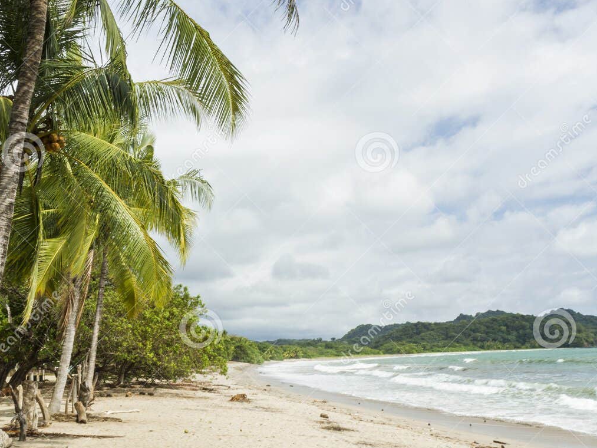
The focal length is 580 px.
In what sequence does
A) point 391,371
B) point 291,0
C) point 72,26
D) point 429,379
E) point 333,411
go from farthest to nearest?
point 391,371, point 429,379, point 333,411, point 72,26, point 291,0

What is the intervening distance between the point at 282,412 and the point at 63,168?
13.8 metres

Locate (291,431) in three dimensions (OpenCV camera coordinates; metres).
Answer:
(-0.19, 5.33, 14.55)

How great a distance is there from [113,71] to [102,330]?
16161 millimetres

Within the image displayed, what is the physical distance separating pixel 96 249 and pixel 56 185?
19.5ft

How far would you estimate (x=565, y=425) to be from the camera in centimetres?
1781

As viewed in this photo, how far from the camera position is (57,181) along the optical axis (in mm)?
9557

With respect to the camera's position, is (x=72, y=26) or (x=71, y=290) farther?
(x=71, y=290)

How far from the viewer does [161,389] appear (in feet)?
89.3

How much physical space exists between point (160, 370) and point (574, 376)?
28.3 meters

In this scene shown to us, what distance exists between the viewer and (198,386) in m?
30.5

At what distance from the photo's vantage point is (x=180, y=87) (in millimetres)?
9753

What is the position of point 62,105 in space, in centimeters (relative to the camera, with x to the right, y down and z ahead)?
(-333, -167, 821)

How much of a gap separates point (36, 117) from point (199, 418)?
11.2 m

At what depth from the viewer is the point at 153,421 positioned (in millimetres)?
15629

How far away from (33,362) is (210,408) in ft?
21.2

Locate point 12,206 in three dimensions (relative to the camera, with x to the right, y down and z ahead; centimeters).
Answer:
(-343, -20, 689)

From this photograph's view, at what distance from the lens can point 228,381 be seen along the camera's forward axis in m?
41.3

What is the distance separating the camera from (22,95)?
6.93 m

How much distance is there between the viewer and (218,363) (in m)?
28.5

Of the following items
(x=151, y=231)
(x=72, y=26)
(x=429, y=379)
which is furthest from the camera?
(x=429, y=379)

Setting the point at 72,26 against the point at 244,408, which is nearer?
the point at 72,26
